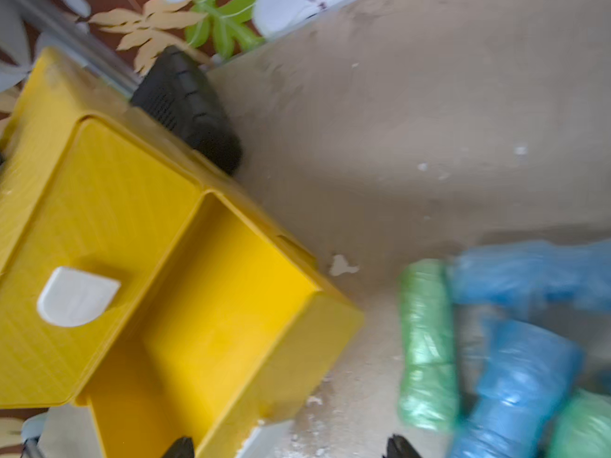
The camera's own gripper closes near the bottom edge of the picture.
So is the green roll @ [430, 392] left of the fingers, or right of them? My answer: right.
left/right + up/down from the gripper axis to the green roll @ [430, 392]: You'd move 0.091 meters right and 0.065 meters down.
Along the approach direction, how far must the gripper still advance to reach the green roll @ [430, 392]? 0.088 meters.
